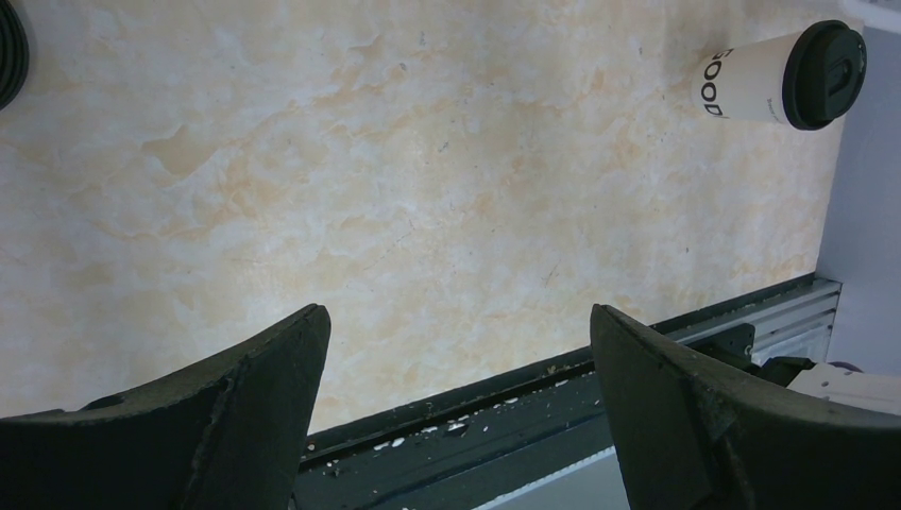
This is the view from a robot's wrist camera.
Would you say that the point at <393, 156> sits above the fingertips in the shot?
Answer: yes
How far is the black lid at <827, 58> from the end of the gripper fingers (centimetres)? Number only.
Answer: 41.3
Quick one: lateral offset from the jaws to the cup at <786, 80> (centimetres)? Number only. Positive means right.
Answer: +27.4
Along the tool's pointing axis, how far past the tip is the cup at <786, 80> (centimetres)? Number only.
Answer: 27.6
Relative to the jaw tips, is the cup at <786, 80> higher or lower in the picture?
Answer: higher
